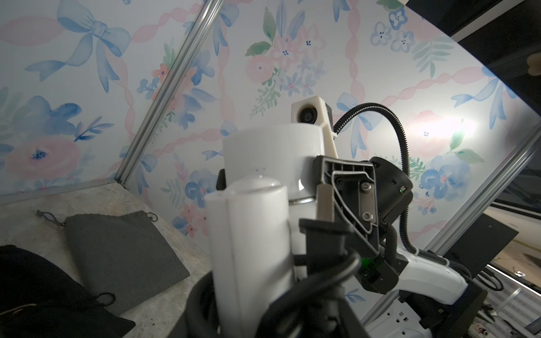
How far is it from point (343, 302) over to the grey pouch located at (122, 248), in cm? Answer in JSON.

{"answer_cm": 54.1}

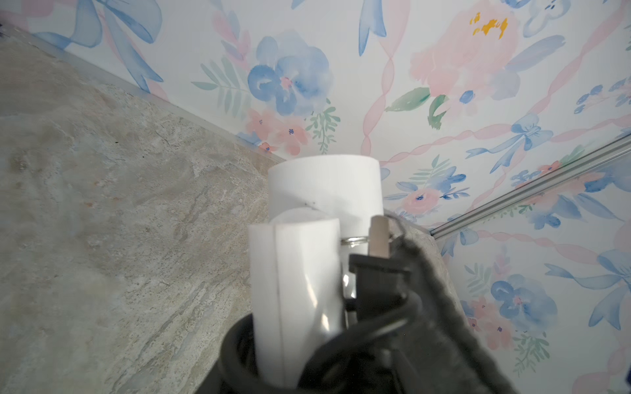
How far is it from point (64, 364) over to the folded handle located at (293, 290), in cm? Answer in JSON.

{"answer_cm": 26.5}

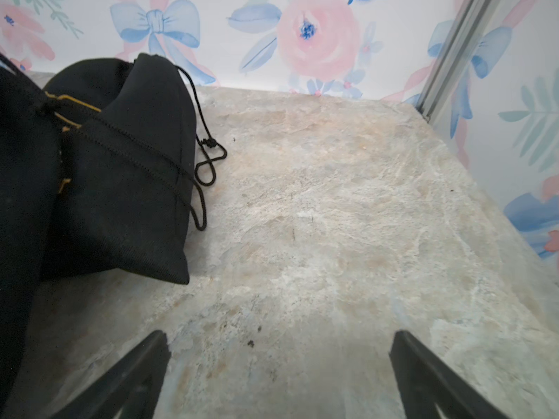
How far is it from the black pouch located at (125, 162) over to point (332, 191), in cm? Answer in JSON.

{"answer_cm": 20.0}

